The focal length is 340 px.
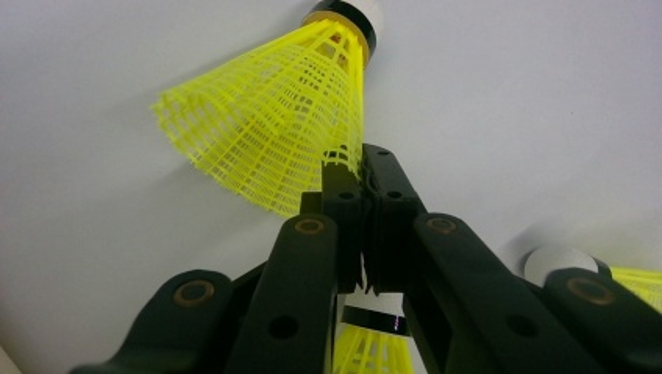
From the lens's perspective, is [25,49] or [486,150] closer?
[25,49]

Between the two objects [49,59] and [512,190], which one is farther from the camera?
[512,190]

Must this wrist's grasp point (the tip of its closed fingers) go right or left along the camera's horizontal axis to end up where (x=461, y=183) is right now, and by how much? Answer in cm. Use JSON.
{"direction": "right", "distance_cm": 4.7}

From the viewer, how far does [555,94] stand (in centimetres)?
15.7

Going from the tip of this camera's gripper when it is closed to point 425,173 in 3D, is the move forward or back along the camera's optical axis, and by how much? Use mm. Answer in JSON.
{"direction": "forward", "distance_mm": 32}

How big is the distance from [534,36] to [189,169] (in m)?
0.161

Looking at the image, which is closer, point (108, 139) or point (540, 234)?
point (108, 139)

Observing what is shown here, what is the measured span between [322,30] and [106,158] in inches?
3.37

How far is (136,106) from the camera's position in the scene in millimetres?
119

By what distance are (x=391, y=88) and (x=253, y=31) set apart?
5.8 centimetres

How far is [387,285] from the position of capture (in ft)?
0.284

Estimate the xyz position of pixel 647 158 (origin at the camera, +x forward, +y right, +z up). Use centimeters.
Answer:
(17.0, 15.9, 1.5)

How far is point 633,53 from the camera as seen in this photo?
0.546 ft

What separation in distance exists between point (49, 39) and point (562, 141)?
211mm

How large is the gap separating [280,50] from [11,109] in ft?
0.300

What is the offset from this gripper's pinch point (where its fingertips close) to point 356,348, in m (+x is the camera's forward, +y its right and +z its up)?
(0.002, -0.001, -0.052)

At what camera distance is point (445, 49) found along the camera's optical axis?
144mm

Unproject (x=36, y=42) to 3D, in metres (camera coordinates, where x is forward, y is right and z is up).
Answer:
(0.112, -0.098, 0.048)

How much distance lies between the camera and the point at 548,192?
0.157 m

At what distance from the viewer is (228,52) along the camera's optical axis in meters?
0.125

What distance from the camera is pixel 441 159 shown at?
14.5 centimetres

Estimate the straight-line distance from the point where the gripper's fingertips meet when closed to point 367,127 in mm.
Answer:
37

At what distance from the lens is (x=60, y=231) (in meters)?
0.114

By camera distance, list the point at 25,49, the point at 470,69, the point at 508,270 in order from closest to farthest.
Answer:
1. the point at 508,270
2. the point at 25,49
3. the point at 470,69

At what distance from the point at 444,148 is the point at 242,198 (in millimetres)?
86

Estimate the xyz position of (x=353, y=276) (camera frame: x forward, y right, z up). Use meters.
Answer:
(0.084, 0.006, -0.022)

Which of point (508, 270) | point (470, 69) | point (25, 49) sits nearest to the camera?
point (508, 270)
